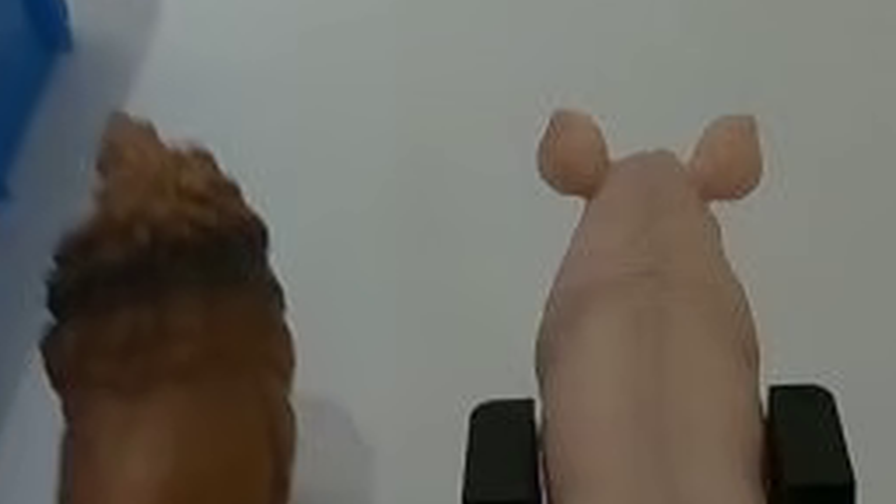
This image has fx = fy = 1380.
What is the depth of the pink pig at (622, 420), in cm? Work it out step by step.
Real size ~ 2.5 cm
Endpoints: (544, 422), (761, 419)
Apparent size = sqrt((761 - 544)**2 + (422 - 419)**2) = 217 px
Distance = focal length * real size / apparent size = 1380 * 2.5 / 217 = 15.9 cm
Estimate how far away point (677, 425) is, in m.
0.16
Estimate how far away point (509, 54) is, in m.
0.32
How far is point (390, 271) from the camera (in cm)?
27.0
